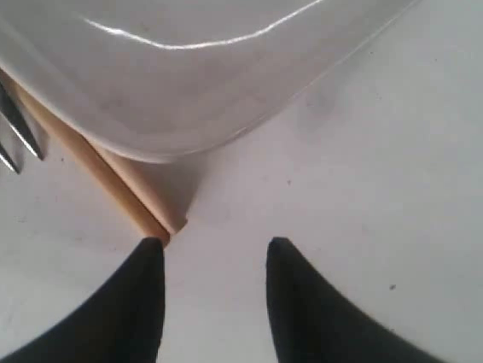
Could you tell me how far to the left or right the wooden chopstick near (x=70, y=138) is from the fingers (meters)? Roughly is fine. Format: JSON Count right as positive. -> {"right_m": -0.05}
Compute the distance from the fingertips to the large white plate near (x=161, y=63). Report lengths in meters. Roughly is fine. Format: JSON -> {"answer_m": 0.07}
